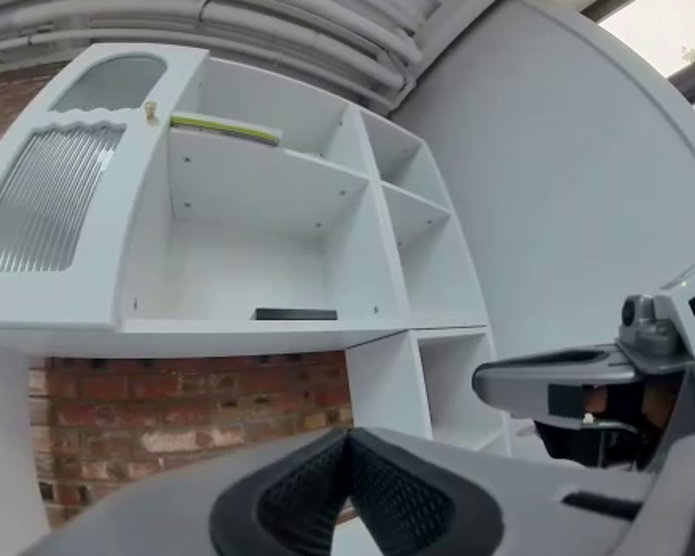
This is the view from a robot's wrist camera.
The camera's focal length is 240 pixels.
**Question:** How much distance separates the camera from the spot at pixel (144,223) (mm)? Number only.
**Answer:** 276

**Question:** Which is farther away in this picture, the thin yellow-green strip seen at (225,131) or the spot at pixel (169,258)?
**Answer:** spot at pixel (169,258)

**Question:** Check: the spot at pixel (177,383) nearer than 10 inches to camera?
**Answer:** No.

